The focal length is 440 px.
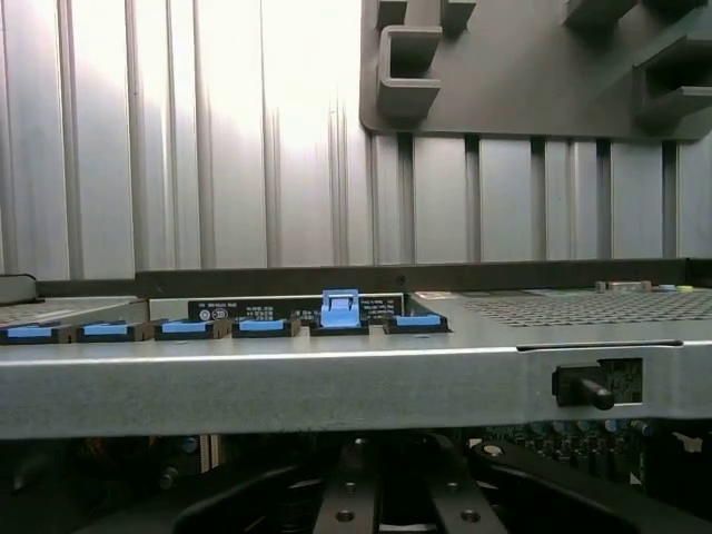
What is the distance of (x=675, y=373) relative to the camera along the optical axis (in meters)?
0.09

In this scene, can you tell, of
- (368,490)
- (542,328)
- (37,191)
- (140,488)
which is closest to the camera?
(368,490)

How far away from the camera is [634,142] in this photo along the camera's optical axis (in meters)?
0.26

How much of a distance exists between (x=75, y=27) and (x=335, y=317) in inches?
10.17

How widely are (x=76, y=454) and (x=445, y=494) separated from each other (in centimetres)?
16.2

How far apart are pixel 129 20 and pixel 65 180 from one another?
10.2 cm

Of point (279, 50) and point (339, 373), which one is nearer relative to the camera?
point (339, 373)

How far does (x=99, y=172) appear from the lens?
25.5 cm

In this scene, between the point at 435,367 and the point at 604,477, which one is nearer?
the point at 435,367

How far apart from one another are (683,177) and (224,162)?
275 mm

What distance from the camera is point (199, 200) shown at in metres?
0.26

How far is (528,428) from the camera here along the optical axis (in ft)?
0.79

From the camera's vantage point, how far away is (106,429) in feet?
0.30

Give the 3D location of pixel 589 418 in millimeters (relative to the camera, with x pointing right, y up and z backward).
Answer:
(51, -32, -94)

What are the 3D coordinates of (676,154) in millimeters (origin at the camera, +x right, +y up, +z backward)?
(194, 71, -260)

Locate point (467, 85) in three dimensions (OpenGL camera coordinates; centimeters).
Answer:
(6.6, 10.9, -25.3)

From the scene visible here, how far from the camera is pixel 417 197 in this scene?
258 millimetres

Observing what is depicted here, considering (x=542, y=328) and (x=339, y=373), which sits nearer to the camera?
(x=339, y=373)

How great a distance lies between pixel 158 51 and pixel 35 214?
0.393 ft

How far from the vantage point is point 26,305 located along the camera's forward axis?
0.780 ft

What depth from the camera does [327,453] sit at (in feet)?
0.34

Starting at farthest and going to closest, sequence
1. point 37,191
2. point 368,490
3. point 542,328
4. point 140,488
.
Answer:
point 37,191 > point 140,488 > point 542,328 > point 368,490

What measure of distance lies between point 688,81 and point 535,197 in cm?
10.0
